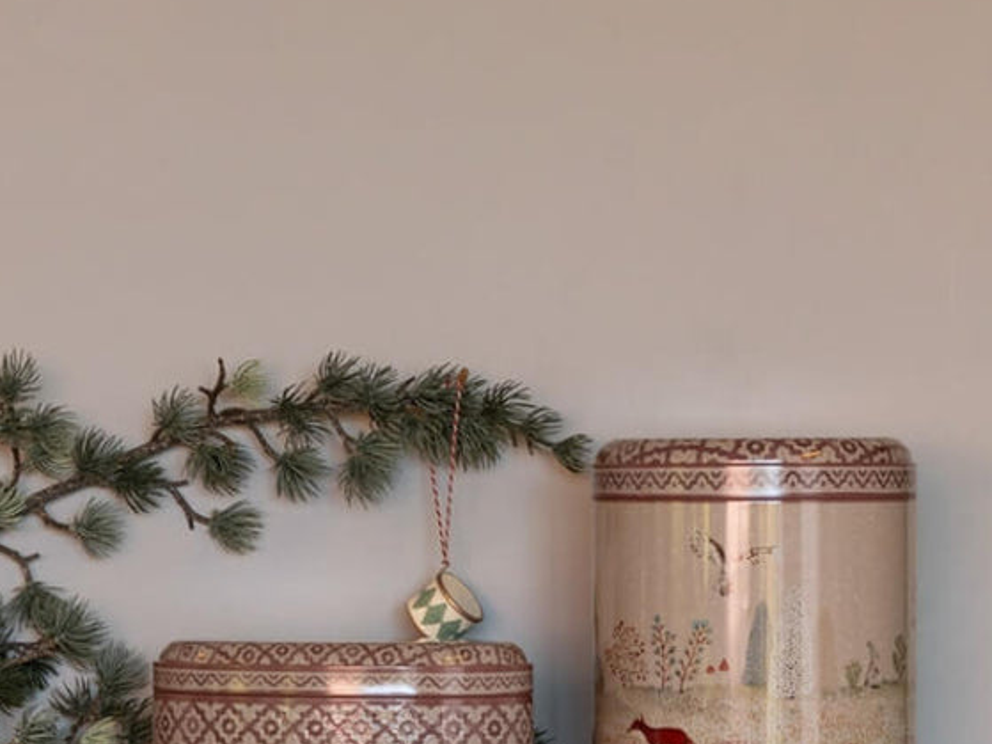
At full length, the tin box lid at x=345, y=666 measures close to 0.18 m.
